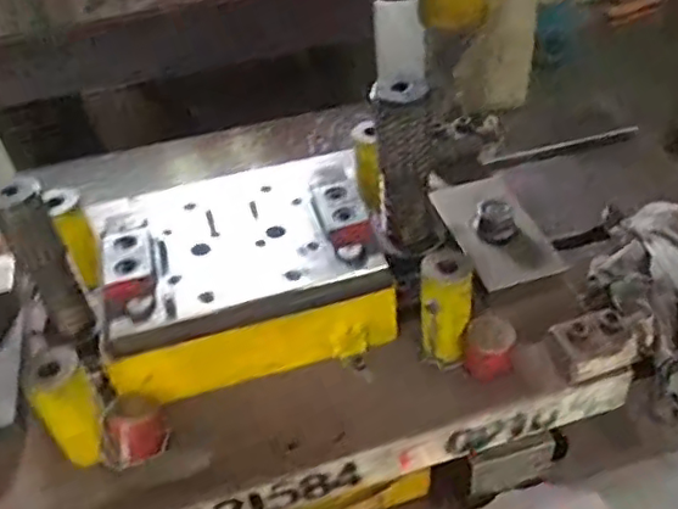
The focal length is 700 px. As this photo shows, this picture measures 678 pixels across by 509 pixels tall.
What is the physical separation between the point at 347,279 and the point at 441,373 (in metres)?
0.117

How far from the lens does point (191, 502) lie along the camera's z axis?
0.557 metres

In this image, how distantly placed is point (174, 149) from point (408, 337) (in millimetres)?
1063

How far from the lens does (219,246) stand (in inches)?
23.76

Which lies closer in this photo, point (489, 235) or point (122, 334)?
point (122, 334)

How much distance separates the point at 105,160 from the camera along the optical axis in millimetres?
1534

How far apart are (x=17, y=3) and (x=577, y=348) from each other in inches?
17.66

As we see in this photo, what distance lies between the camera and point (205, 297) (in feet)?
1.845

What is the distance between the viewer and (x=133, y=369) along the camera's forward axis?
0.569 meters

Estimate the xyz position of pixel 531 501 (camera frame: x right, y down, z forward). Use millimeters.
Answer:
(171, 219, 617)

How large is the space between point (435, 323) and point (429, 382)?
0.195 ft

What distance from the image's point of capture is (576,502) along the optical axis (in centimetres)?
61.2

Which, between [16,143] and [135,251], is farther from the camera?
[16,143]

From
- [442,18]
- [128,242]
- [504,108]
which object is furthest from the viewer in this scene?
[504,108]

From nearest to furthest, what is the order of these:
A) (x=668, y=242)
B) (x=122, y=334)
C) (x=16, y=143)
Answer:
(x=122, y=334) < (x=668, y=242) < (x=16, y=143)

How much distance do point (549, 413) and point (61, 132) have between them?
1832 mm

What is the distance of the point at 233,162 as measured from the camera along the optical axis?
4.814ft

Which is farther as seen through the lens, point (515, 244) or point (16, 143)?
point (16, 143)

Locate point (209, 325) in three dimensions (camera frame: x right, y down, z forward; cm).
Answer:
(-10.2, 5.6, 56.1)

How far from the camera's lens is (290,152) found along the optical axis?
4.834 feet

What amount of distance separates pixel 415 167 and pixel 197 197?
21.5 cm

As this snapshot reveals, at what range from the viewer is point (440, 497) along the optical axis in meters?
0.641

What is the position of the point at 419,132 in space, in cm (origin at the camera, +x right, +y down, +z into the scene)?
(6.3, -9.6, 54.8)
